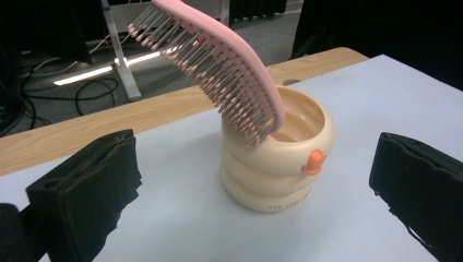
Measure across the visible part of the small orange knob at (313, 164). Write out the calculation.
Physical size ≈ 2.0 cm
Endpoints: (308, 174), (320, 152)
Size in the image = √((320 - 308)² + (174 - 152)²) = 25 px
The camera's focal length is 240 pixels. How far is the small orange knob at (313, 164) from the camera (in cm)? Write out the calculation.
Depth = focal length × physical size / size in the image = 240 × 2.0 / 25 = 19.2 cm
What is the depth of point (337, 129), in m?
0.34
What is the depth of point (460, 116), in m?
0.38
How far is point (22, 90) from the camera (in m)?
1.37
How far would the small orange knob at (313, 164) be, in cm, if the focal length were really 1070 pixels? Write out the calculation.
Depth = focal length × physical size / size in the image = 1070 × 2.0 / 25 = 85.6 cm
